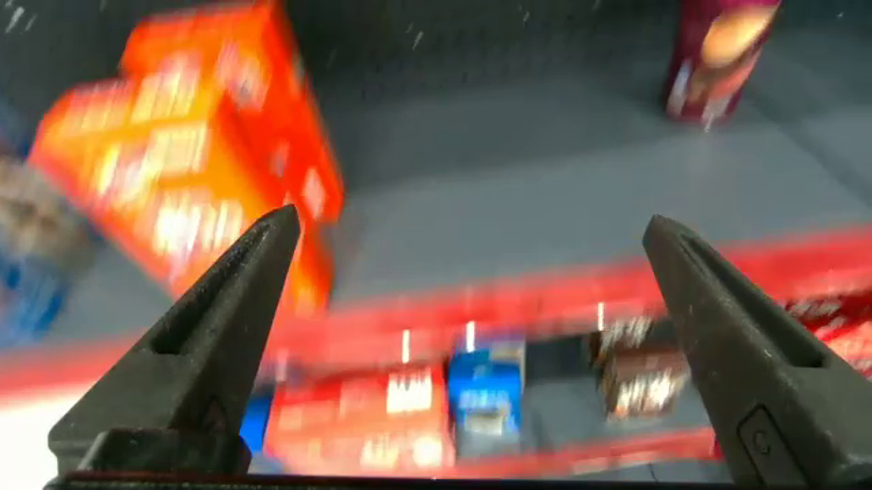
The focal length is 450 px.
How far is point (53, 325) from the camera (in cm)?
37.9
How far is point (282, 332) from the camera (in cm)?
34.5
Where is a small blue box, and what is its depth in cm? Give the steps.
Position in the image: (485, 372)
Endpoints: (448, 387), (522, 387)
Size in pixels = 522 - 448 = 74 px
Physical size: about 9.7 cm
Depth = focal length * physical size / size in pixels = 450 * 9.7 / 74 = 59.0 cm
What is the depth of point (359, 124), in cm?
49.8
